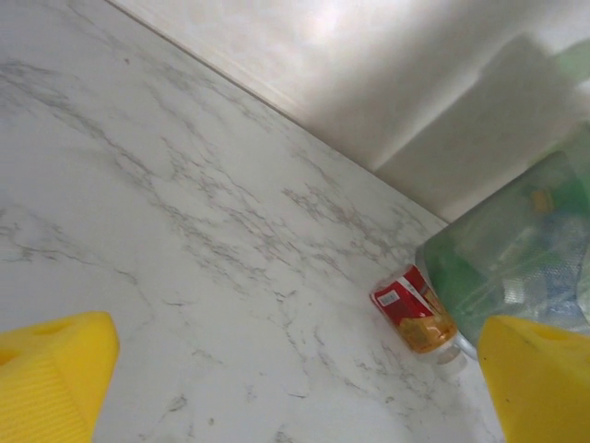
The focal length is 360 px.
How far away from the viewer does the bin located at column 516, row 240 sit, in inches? 17.5 in.
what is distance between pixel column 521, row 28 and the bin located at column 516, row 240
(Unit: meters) 0.287 m.
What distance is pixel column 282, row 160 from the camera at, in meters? 0.490 m.
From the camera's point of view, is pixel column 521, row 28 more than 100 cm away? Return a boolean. False
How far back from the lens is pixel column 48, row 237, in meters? 0.247 m.
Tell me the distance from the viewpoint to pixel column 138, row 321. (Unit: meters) 0.254 m.
